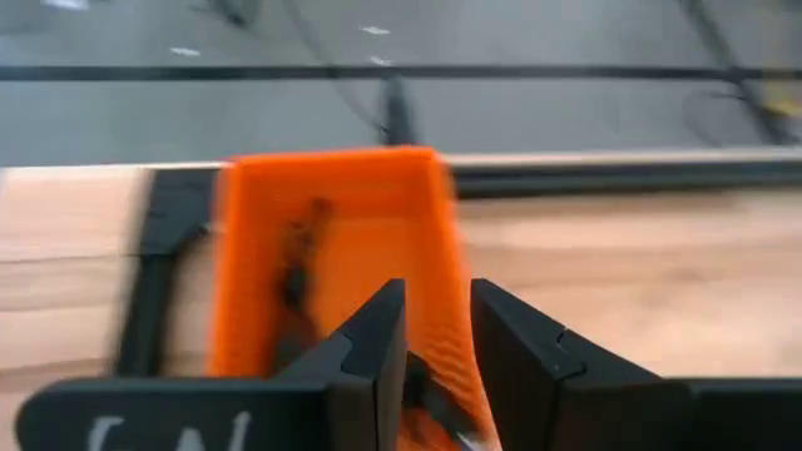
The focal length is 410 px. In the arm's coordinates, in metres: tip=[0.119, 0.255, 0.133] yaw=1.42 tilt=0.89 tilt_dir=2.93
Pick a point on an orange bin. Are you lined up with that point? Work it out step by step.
Orange bin: at (389, 237)
Where the gripper would land if lowered straight down: (414, 368)
Gap right in the image ~ -0.011 m
Gap up in the image ~ 0.088 m
Image right, in the arm's axes = (cos(yaw), sin(yaw)) = (cos(1.42), sin(1.42)) = (0.150, 0.989)
Image up, in the arm's axes = (-sin(yaw), cos(yaw)) = (-0.989, 0.150)
Move = gap right * image right + gap up * image up = -0.011 * (0.150, 0.989) + 0.088 * (-0.989, 0.150) = (-0.089, 0.002) m
Goal = tip + move = (0.119, 0.255) + (-0.089, 0.002) = (0.030, 0.257) m
Distance to move = sqrt((-0.089)**2 + 0.002**2) = 0.089 m
Lined up (within 0.02 m)? 0.089 >= 0.02, so no
